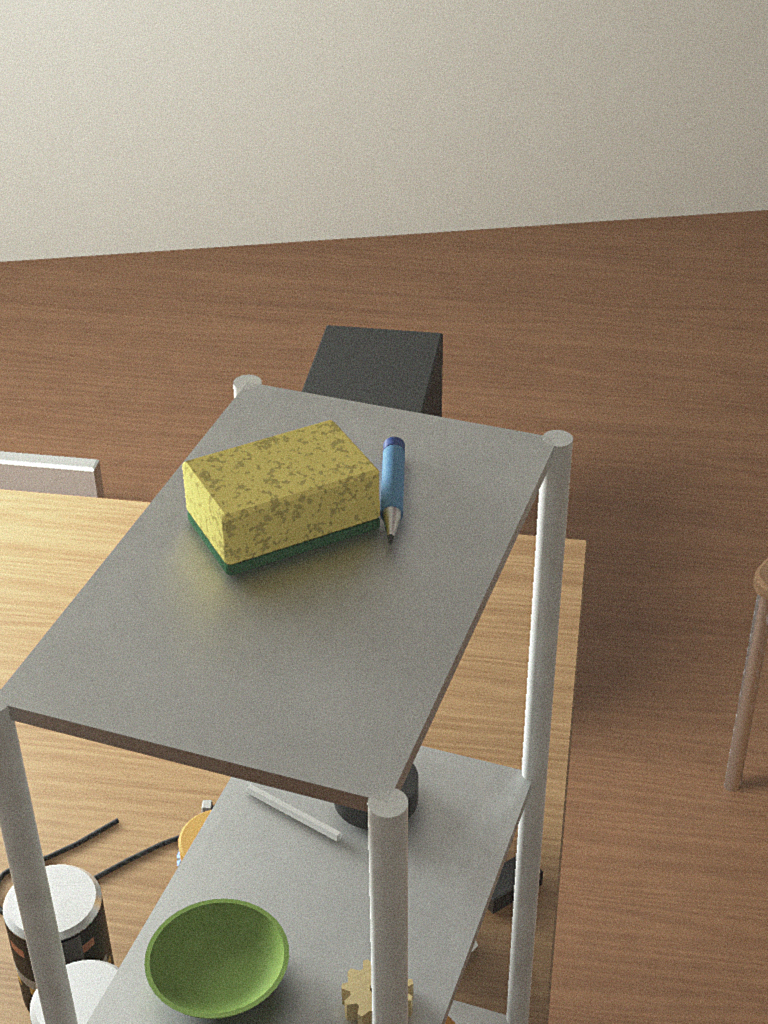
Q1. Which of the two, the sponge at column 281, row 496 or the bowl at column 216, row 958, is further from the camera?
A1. the bowl

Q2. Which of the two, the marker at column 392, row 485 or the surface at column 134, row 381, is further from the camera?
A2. the surface at column 134, row 381

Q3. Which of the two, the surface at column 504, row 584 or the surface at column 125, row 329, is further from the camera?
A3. the surface at column 125, row 329

